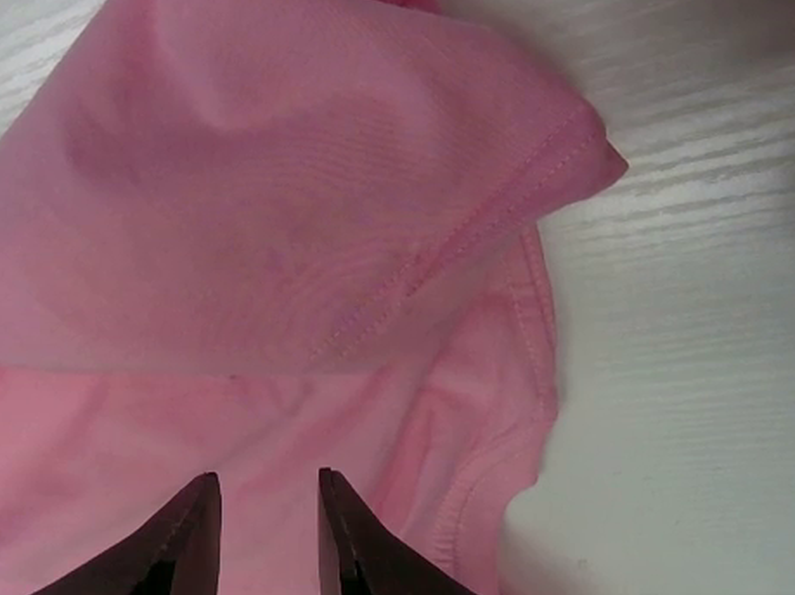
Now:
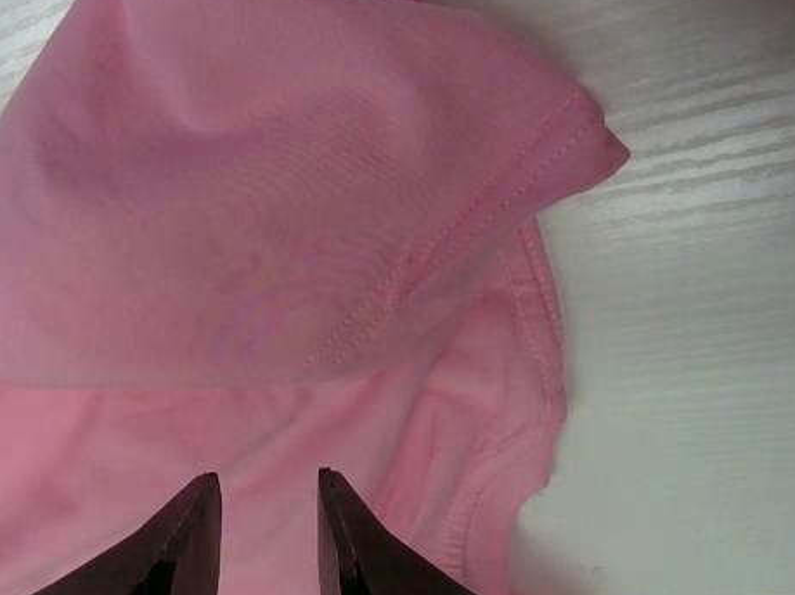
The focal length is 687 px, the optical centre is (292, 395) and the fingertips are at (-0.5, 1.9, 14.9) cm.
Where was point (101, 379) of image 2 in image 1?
[111, 365]
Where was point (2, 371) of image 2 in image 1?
[14, 354]
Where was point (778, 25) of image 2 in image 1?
[726, 38]
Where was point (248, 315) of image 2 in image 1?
[260, 306]
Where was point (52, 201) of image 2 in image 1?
[75, 188]
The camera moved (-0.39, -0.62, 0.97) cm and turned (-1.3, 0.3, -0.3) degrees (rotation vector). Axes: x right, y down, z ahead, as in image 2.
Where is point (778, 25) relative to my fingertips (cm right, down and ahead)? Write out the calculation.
Same point in image 1: (726, 38)
Lens distortion: small
Without the rotation = (726, 38) rotated by (1.3, -0.3, 0.3) degrees = (728, 21)
Shift in x = 728 - 778 = -50 px
Pixels from centre = 728 - 292 = 436 px
Depth = (focal length * move right - pixels from centre * move ahead) / shift = (687 * (-0.39) - 436 * 0.97) / (-50) = (-267.93 - 422.92) / (-50) = -690.85 / (-50) = 13.8 cm
Right of the camera ~ 9.9 cm
Down from the camera ~ -7.6 cm
From the fingertips = (right, down, depth) - fingertips = (9.9, -7.6, 13.8) - (-0.5, 1.9, 14.9) = (10.4, -9.5, -1.1) cm
Is that point where the fingertips would close? no
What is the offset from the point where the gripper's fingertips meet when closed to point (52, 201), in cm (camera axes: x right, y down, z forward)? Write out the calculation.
Same point in image 1: (75, 188)
Lens distortion: too large to triangulate
Depth by eye ~ 17.3 cm
Right of the camera = (x - centre x) * depth / focal length = (52 - 292) * 17.3 / 687 = -6.0 cm
Down from the camera = (y - centre y) * depth / focal length = (201 - 395) * 17.3 / 687 = -4.9 cm
From the fingertips = (right, down, depth) - fingertips = (-6.0, -4.9, 17.3) - (-0.5, 1.9, 14.9) = (-5.5, -6.8, 2.4) cm
Is that point where the fingertips would close? no
